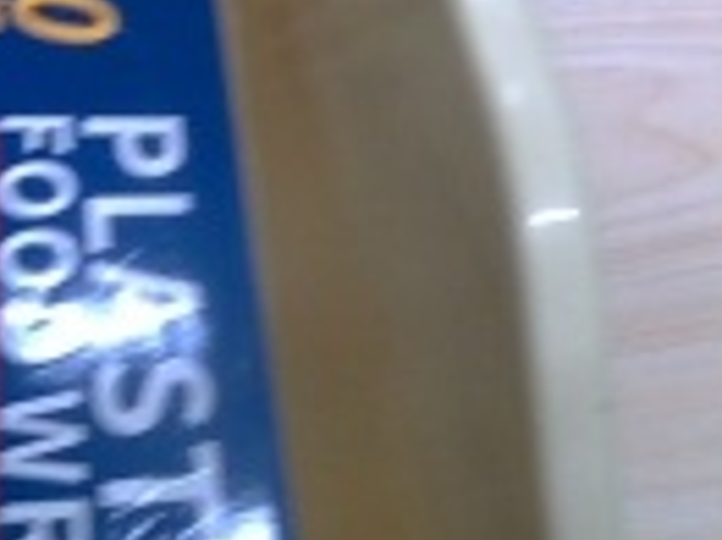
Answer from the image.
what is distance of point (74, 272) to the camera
15.8 cm

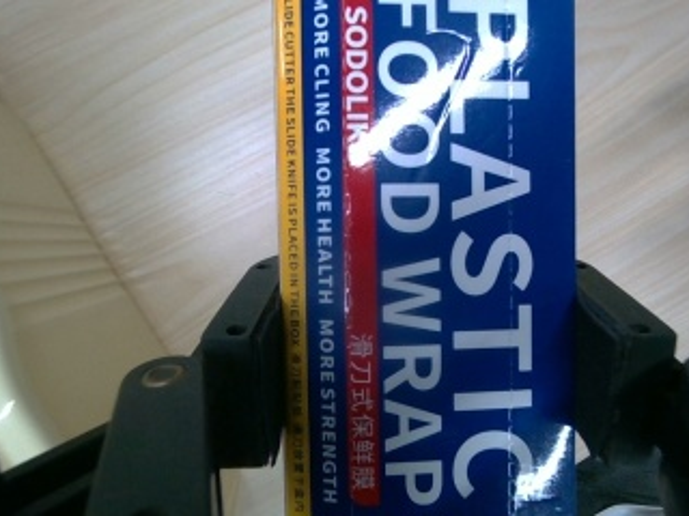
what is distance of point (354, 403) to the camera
8.1 cm

